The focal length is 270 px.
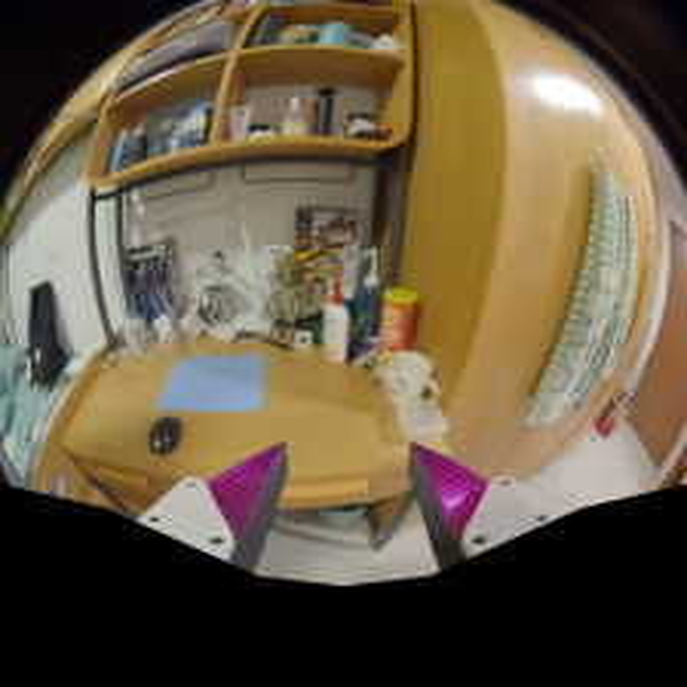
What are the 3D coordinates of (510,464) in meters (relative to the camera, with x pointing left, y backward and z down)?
(-0.631, -0.791, 0.463)

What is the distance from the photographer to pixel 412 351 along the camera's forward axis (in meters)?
0.633

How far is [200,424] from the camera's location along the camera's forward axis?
18.58 inches

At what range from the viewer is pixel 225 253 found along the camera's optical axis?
0.781m

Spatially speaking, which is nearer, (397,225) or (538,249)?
(538,249)

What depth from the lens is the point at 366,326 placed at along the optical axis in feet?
2.593

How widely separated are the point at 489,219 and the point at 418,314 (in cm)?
29.7

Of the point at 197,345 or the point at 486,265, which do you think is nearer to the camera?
the point at 486,265

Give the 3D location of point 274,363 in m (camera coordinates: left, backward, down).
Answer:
(0.179, -0.674, 0.053)

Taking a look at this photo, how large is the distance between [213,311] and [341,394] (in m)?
0.464

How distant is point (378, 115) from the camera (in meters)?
0.567

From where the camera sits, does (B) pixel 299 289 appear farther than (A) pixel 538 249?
Yes

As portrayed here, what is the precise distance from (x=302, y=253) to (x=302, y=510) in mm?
1041

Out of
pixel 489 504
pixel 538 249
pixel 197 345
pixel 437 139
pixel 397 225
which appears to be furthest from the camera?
pixel 197 345

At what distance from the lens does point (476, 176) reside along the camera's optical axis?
333 mm

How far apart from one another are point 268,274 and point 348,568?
115.7 cm

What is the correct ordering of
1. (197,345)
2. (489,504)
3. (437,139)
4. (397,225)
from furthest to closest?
(197,345), (397,225), (437,139), (489,504)

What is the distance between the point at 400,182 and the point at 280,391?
0.577 m

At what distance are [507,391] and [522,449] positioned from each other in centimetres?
45.7

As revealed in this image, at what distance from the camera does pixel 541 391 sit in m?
0.503

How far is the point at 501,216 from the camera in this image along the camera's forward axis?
0.306m

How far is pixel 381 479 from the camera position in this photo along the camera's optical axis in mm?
450

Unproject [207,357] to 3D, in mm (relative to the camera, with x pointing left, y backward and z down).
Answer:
(377, -671, 40)
